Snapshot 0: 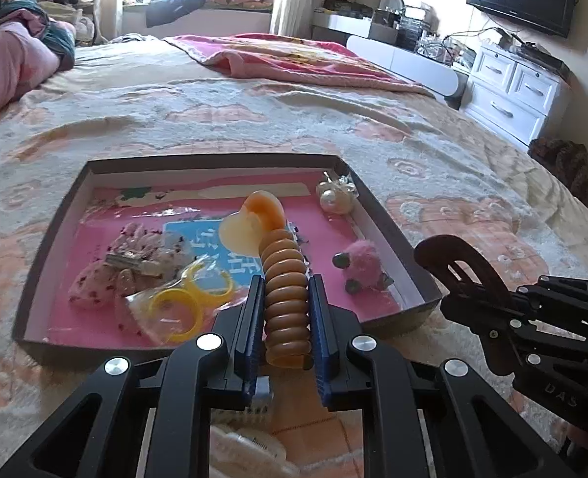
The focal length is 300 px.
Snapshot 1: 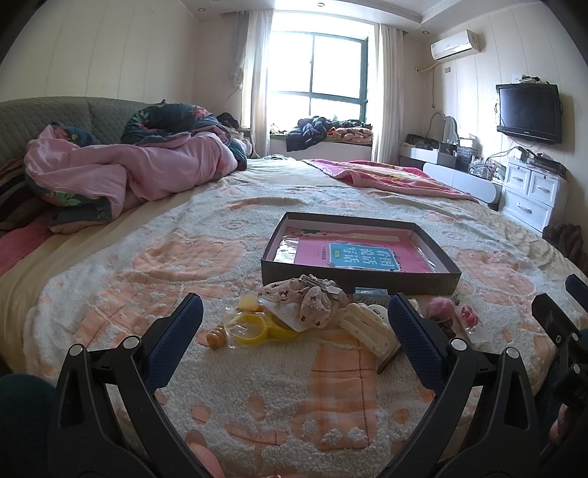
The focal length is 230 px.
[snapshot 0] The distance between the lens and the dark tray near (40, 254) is 17.1 centimeters.
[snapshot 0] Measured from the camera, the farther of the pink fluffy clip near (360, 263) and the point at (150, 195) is the point at (150, 195).
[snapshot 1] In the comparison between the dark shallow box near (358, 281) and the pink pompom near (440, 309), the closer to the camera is the pink pompom.
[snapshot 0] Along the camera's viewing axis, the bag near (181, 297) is 19.1 centimeters out.
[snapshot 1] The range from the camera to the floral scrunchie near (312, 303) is 20.8 centimeters.
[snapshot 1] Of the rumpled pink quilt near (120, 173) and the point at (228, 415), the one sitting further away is the rumpled pink quilt near (120, 173).
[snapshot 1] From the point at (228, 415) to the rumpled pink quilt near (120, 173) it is 74.2 centimeters.
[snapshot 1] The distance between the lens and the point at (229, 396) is 15.1 centimeters.
